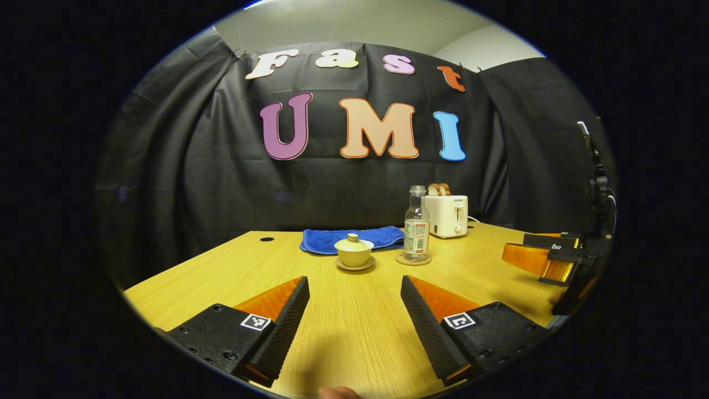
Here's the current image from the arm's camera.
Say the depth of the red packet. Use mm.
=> I can't spot any red packet.
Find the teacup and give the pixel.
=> column 354, row 254
